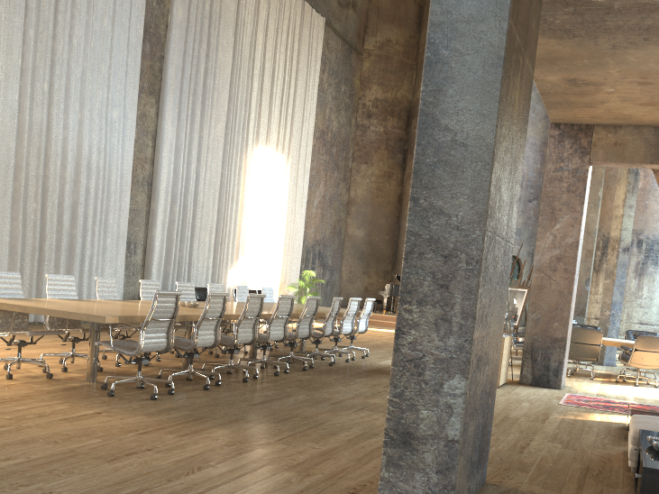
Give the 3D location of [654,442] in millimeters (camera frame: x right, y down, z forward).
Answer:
(2164, 1290, 5108)

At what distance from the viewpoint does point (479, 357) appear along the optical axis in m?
4.53

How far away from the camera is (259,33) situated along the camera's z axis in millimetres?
20024

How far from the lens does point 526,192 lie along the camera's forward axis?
25.9m

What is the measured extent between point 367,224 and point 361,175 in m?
1.68

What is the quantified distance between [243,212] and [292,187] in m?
3.09

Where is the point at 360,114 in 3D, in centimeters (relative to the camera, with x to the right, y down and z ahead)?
(104, -443, 2752)

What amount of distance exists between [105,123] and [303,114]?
8.91 meters

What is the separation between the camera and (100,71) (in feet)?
47.7

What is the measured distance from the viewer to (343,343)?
16.1 metres

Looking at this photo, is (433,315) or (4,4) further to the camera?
(4,4)

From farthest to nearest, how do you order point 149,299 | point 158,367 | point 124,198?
1. point 124,198
2. point 149,299
3. point 158,367

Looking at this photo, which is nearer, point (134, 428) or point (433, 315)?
point (433, 315)

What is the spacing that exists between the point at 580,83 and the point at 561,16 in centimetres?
226

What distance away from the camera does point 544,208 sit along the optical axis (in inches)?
461

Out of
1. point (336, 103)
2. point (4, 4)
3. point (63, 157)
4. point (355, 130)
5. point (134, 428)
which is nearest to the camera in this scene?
point (134, 428)

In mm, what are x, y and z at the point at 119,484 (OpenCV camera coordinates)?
(-1200, 1351, 4414)

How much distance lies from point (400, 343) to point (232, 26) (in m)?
15.6

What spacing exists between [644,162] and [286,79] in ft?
40.0

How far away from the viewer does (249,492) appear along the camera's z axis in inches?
177

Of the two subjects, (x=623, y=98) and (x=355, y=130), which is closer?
(x=623, y=98)

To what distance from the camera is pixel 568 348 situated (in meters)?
11.9

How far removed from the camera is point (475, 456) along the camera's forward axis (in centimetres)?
477
